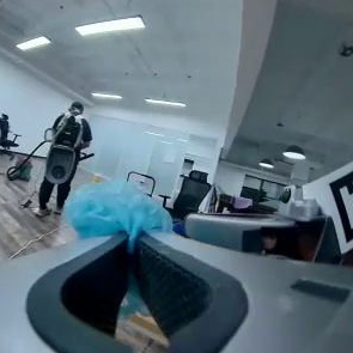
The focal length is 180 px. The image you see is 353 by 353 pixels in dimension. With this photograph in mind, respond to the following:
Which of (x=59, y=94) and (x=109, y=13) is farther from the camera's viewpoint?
(x=59, y=94)

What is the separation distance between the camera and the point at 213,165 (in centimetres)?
559.2

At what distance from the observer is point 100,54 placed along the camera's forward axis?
3.728 m

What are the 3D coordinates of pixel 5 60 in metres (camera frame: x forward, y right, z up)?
(2.661, -4.357, 2.946)

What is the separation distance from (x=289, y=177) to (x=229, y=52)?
518.4 cm

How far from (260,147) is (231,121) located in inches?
162.40

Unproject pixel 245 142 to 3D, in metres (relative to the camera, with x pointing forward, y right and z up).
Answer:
(6.649, 2.580, 1.156)

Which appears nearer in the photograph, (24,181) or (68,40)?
(24,181)

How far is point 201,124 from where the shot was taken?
224.19 inches

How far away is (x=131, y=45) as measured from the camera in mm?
3337

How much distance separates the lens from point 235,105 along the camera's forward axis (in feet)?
8.016

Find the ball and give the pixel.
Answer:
(114, 210)

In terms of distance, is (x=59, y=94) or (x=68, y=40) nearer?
(x=68, y=40)

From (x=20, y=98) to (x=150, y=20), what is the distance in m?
4.238

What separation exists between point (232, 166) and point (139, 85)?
4.419m

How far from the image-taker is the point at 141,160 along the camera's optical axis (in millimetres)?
5777

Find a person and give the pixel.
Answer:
(85,129)

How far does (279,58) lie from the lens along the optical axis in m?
2.786

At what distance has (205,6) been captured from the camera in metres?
2.152
